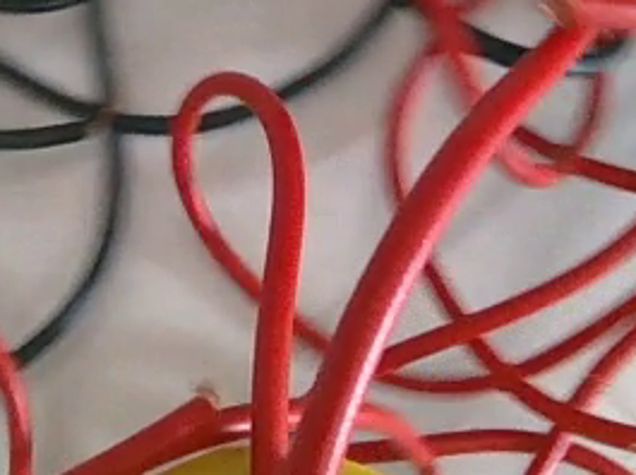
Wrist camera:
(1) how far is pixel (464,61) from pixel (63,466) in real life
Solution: roughly 8.9 centimetres
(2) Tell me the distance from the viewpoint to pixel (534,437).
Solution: Roughly 14.9 centimetres from the viewpoint.
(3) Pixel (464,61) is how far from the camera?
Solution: The camera is 15.1 centimetres from pixel (464,61).
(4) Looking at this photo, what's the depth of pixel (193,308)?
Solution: Roughly 14.9 centimetres from the viewpoint.
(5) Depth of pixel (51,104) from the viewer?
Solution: 15.0 centimetres, roughly.
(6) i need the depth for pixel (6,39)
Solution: Close to 15.2 centimetres.
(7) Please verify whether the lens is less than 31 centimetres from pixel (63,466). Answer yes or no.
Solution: Yes.
